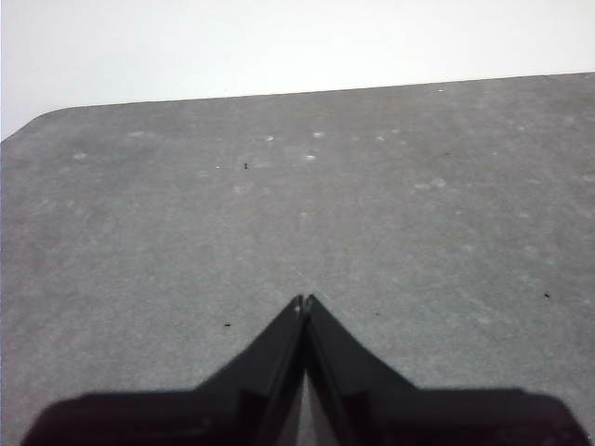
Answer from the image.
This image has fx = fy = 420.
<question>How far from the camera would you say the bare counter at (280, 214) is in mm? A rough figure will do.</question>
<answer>392</answer>
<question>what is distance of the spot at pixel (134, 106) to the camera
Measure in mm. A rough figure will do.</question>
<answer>685</answer>
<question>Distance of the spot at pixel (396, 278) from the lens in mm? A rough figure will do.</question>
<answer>312</answer>
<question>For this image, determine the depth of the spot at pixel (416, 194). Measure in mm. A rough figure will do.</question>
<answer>414</answer>
